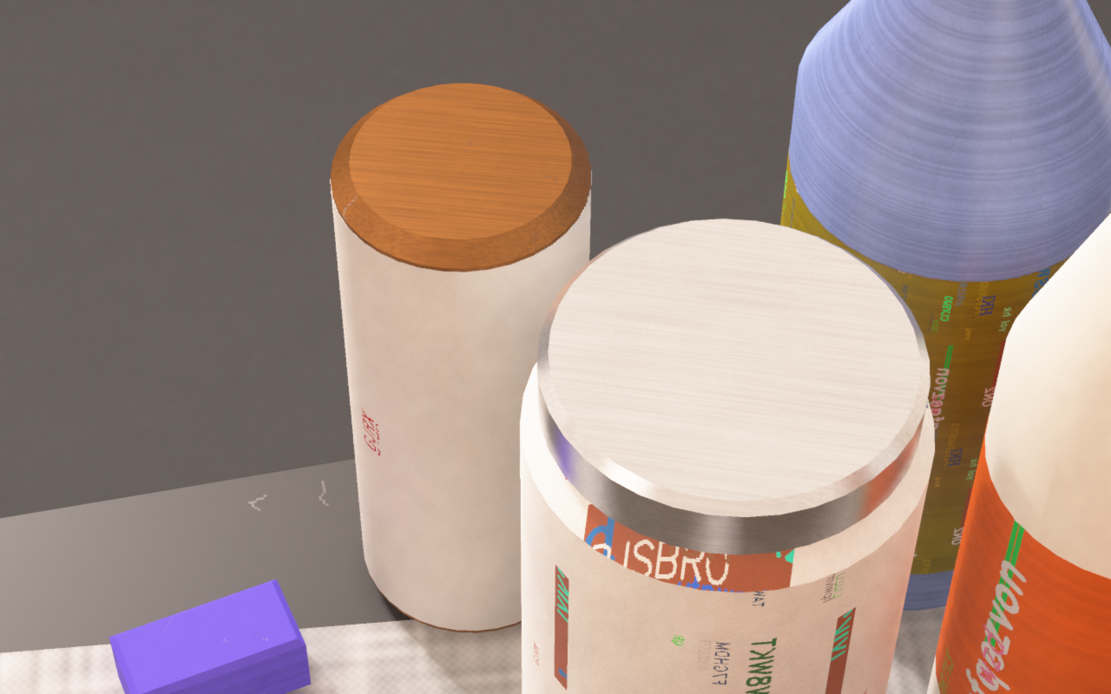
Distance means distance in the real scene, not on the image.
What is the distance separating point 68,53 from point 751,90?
17.96 inches

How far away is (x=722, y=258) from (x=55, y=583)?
8.40 inches

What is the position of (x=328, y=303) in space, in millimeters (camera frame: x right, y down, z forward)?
(-138, -27, 1463)

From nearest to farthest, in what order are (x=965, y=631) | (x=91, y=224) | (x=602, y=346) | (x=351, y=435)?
1. (x=602, y=346)
2. (x=965, y=631)
3. (x=351, y=435)
4. (x=91, y=224)

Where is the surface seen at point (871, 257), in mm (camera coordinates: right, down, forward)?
(65, -18, 492)

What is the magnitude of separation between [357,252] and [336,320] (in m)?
0.98

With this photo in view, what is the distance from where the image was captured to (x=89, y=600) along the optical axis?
57.8 cm

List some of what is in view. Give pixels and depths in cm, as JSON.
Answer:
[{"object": "can", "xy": [450, 331], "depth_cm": 48.6}, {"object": "block", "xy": [217, 649], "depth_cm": 54.5}]

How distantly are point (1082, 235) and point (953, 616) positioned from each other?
8.3 cm

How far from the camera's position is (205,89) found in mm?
1587

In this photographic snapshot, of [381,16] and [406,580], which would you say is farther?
[381,16]

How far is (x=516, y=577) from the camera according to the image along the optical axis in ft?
1.82

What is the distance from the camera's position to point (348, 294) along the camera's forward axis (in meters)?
0.50

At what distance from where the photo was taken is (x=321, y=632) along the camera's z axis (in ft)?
1.88

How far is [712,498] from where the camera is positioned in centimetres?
41.3

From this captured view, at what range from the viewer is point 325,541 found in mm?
590

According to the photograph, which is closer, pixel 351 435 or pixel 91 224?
pixel 351 435

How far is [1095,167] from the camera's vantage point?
0.48 metres
